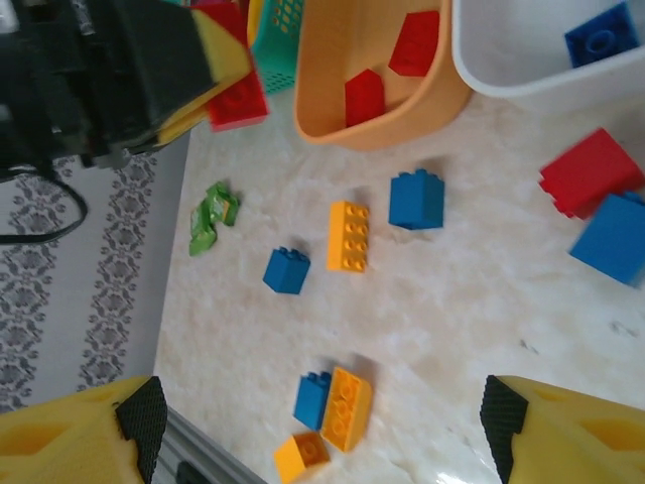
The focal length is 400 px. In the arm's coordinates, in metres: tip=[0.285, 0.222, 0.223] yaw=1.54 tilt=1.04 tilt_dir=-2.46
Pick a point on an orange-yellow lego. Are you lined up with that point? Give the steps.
Orange-yellow lego: at (303, 453)
Spot straight below the gripper: (591, 369)
Error right in the image ≈ -0.231 m
Error up in the image ≈ -0.077 m
Image right, in the arm's axes = (cos(yaw), sin(yaw)) = (cos(1.54), sin(1.54)) = (0.031, 1.000)
Image up, in the arm's axes = (-sin(yaw), cos(yaw)) = (-1.000, 0.031)
Move = error right × image right + error up × image up = -0.231 × (0.031, 1.000) + (-0.077) × (-1.000, 0.031) = (0.070, -0.233) m
Goal = tip + move = (0.285, 0.222) + (0.070, -0.233) = (0.355, -0.011) m
Length of the move = √(0.070² + (-0.233)²) = 0.243 m
Lined up (within 0.02 m)? 0.243 ≥ 0.02, so no
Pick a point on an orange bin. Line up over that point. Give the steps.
Orange bin: at (348, 35)
Spot straight below the gripper: (591, 369)
Error right in the image ≈ -0.167 m
Error up in the image ≈ 0.339 m
Image right, in the arm's axes = (cos(yaw), sin(yaw)) = (cos(1.54), sin(1.54)) = (0.031, 1.000)
Image up, in the arm's axes = (-sin(yaw), cos(yaw)) = (-1.000, 0.031)
Move = error right × image right + error up × image up = -0.167 × (0.031, 1.000) + 0.339 × (-1.000, 0.031) = (-0.344, -0.156) m
Goal = tip + move = (0.285, 0.222) + (-0.344, -0.156) = (-0.059, 0.066) m
Length of the move = √((-0.344)² + (-0.156)²) = 0.378 m
Already lined up (within 0.02 m)? 0.378 ≥ 0.02, so no
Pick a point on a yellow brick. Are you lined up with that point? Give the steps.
Yellow brick: at (348, 217)
Spot straight below the gripper: (591, 369)
Error right in the image ≈ -0.164 m
Error up in the image ≈ 0.130 m
Image right, in the arm's axes = (cos(yaw), sin(yaw)) = (cos(1.54), sin(1.54)) = (0.031, 1.000)
Image up, in the arm's axes = (-sin(yaw), cos(yaw)) = (-1.000, 0.031)
Move = error right × image right + error up × image up = -0.164 × (0.031, 1.000) + 0.130 × (-1.000, 0.031) = (-0.135, -0.160) m
Goal = tip + move = (0.285, 0.222) + (-0.135, -0.160) = (0.150, 0.062) m
Length of the move = √((-0.135)² + (-0.160)²) = 0.209 m
Lined up (within 0.02 m)? 0.209 ≥ 0.02, so no
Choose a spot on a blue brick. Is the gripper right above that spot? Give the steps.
Blue brick: at (417, 194)
Spot straight below the gripper: (591, 369)
Error right in the image ≈ -0.087 m
Error up in the image ≈ 0.127 m
Image right, in the arm's axes = (cos(yaw), sin(yaw)) = (cos(1.54), sin(1.54)) = (0.031, 1.000)
Image up, in the arm's axes = (-sin(yaw), cos(yaw)) = (-1.000, 0.031)
Move = error right × image right + error up × image up = -0.087 × (0.031, 1.000) + 0.127 × (-1.000, 0.031) = (-0.130, -0.083) m
Goal = tip + move = (0.285, 0.222) + (-0.130, -0.083) = (0.155, 0.139) m
Length of the move = √((-0.130)² + (-0.083)²) = 0.154 m
Lined up (within 0.02 m)? 0.154 ≥ 0.02, so no
